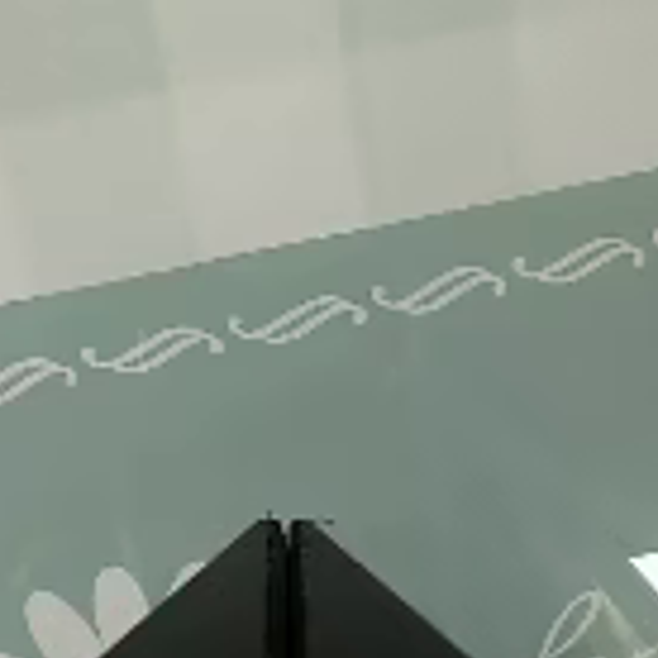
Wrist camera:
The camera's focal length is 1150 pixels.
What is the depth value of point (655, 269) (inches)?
11.3 in
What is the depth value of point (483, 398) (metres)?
0.290 m
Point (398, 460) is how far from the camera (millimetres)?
291 mm
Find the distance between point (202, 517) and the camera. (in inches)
11.3 in
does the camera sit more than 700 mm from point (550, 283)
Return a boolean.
False
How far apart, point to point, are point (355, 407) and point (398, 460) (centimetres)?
1.9 cm
